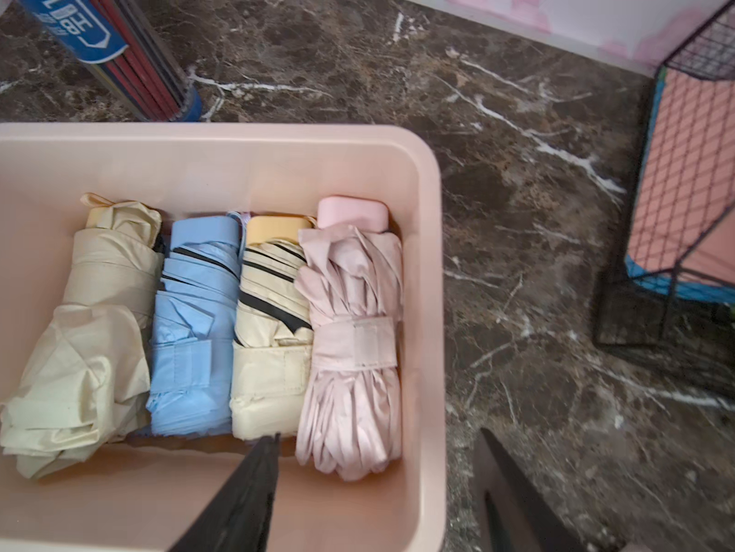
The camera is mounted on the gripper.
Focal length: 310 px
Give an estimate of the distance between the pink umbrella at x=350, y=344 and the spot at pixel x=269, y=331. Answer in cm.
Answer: about 5.9 centimeters
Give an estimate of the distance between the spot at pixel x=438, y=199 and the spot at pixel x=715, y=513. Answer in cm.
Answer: about 35.5 centimeters
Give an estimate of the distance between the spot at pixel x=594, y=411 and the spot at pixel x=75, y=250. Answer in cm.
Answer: about 44.6 centimeters
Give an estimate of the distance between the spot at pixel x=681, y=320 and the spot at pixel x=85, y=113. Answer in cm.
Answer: about 67.0 centimeters
